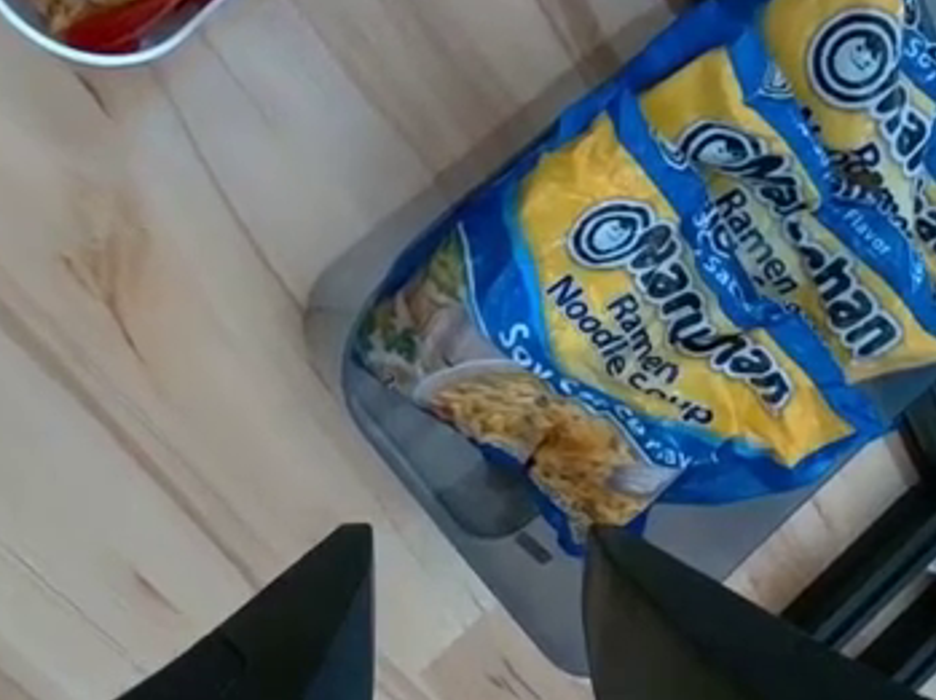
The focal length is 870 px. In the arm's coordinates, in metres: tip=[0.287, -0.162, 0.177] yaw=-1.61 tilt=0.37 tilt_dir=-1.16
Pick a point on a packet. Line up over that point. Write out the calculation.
Packet: pixel (720, 111)
Spot straight below the gripper: (244, 359)
Offset right in the picture ≈ 0.103 m
Offset up in the picture ≈ 0.070 m
Picture right, in the arm's axes = (cos(yaw), sin(yaw)) = (cos(-1.61), sin(-1.61)) = (-0.039, -0.999)
Picture up, in the arm's axes = (-sin(yaw), cos(yaw)) = (0.999, -0.039)
Move = offset right * picture right + offset up * picture up = 0.103 * (-0.039, -0.999) + 0.070 * (0.999, -0.039) = (0.066, -0.106) m
New position = tip + move = (0.287, -0.162) + (0.066, -0.106) = (0.353, -0.268) m
Length of the move = sqrt(0.066^2 + (-0.106)^2) = 0.125 m
Lined up before the move (within 0.02 m)? 0.125 >= 0.02, so no
